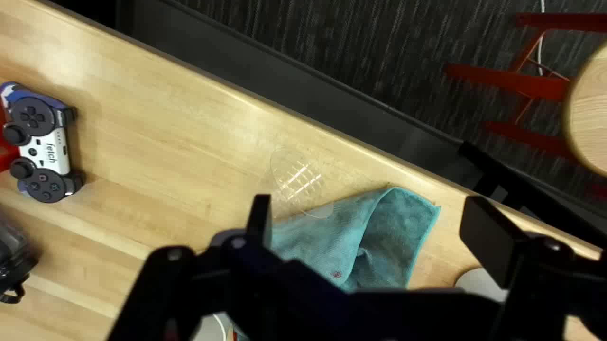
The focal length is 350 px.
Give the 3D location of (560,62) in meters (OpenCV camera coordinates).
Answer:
(0.893, -0.376, 1.210)

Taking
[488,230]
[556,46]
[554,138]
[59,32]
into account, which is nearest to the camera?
[488,230]

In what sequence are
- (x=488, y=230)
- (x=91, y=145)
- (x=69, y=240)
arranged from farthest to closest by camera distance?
(x=69, y=240) → (x=91, y=145) → (x=488, y=230)

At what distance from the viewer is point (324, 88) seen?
131.7 cm

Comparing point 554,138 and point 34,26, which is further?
point 554,138

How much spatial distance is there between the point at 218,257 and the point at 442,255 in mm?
429

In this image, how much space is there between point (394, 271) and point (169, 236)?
312 millimetres

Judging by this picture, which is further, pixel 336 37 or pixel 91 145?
pixel 336 37

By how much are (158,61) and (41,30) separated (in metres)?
0.144

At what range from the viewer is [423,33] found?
1.237 meters

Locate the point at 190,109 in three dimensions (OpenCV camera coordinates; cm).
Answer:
(-14.1, -7.7, 43.3)

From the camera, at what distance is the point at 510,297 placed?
8.4 centimetres

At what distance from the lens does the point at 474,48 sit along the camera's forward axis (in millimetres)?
1240

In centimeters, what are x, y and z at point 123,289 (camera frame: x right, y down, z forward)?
(-27.6, 18.2, 53.3)

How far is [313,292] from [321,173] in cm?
36.3

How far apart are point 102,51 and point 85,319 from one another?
16.68 inches

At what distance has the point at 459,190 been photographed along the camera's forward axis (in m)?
0.441

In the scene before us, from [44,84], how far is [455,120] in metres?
1.279

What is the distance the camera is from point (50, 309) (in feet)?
1.835

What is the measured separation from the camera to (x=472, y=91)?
4.236 ft

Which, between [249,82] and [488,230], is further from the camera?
[249,82]

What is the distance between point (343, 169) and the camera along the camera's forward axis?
0.442 m

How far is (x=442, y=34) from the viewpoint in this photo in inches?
48.55
